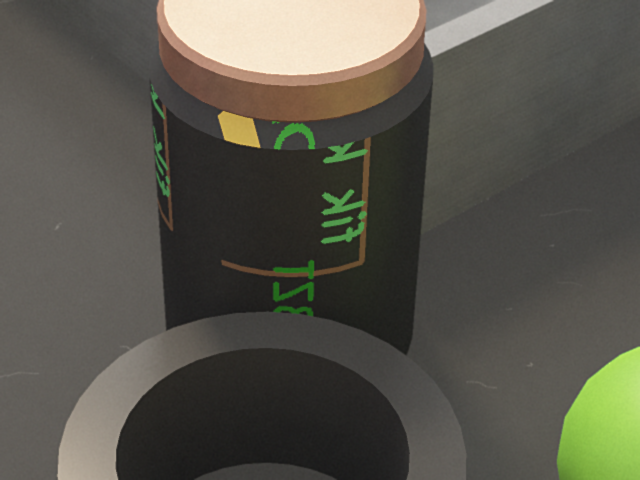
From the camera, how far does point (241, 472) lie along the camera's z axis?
452mm

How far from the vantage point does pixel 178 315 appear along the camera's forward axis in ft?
1.512

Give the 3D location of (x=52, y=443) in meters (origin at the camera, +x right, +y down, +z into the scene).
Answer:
(-0.080, 0.061, 0.459)

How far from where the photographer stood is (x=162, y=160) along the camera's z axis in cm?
42.8

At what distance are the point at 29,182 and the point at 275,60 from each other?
18.8cm

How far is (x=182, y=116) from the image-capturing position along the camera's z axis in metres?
0.407

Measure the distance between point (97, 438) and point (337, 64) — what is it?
115 millimetres

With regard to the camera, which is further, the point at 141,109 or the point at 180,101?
the point at 141,109

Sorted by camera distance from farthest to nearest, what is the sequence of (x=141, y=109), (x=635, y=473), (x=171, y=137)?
(x=141, y=109)
(x=171, y=137)
(x=635, y=473)

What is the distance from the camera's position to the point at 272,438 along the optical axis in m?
0.447

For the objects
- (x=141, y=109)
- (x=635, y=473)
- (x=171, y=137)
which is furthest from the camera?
(x=141, y=109)

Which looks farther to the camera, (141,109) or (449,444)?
(141,109)

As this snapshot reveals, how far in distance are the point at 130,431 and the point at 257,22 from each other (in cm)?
11.4

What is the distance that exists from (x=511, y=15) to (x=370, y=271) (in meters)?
0.120

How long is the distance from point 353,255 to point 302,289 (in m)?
0.017

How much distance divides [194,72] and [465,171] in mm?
161

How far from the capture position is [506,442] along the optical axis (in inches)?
18.21

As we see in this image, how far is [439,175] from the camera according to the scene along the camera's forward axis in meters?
0.524

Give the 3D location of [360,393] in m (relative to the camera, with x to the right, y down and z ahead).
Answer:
(0.011, 0.042, 0.420)

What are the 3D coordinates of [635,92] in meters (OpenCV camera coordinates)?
(0.120, -0.056, 0.582)

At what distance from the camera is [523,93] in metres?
0.532

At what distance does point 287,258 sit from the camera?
1.384ft
